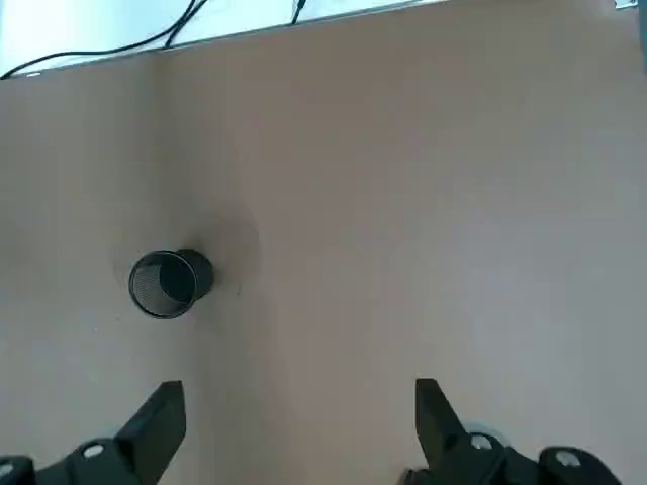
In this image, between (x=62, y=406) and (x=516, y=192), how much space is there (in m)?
0.783

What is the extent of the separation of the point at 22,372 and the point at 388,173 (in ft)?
2.115

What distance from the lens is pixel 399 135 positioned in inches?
23.58

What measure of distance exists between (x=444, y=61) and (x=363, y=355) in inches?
18.55

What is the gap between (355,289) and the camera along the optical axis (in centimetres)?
60.8

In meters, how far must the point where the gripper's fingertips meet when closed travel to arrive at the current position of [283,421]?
0.514

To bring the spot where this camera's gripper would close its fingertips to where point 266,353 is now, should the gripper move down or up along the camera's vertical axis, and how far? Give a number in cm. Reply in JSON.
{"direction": "down", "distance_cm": 11.5}

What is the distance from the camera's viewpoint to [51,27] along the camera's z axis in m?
0.585

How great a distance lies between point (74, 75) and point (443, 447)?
704mm

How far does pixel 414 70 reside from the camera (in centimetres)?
59.5

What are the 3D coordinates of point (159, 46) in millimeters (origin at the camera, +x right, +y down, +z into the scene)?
(-252, -301, 591)

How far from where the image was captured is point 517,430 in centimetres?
62.2

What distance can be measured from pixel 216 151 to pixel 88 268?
26.8 centimetres

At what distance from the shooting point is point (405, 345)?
613 mm

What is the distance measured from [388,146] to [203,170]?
28.5 centimetres

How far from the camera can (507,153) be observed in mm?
604

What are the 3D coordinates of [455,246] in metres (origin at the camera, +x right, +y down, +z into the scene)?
(0.203, 0.003, 0.608)

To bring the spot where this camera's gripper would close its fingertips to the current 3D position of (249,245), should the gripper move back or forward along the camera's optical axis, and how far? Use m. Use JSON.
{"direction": "forward", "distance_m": 0.446}

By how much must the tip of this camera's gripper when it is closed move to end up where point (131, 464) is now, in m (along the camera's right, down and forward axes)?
(-0.043, 0.004, -0.052)

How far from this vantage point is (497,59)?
0.597 m

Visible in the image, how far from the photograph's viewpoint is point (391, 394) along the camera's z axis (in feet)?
2.021

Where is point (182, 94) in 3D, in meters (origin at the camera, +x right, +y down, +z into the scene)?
(-0.216, -0.227, 0.590)
